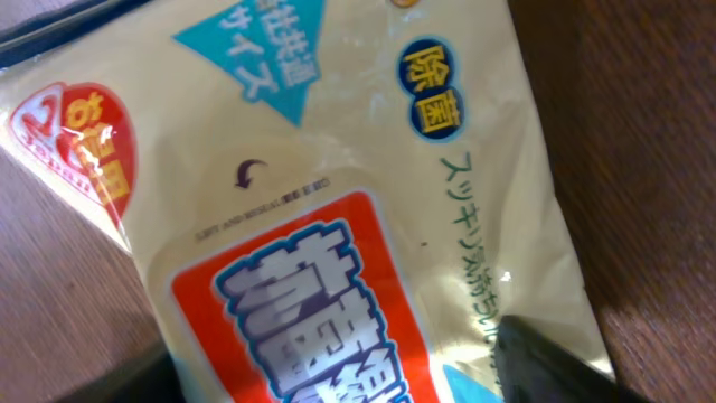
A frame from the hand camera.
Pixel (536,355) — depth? 73 mm.
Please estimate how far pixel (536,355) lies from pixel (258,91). Straight line: 78 mm.
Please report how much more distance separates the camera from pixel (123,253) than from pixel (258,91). Around 63 mm, I think.
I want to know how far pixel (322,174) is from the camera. About 75 mm.
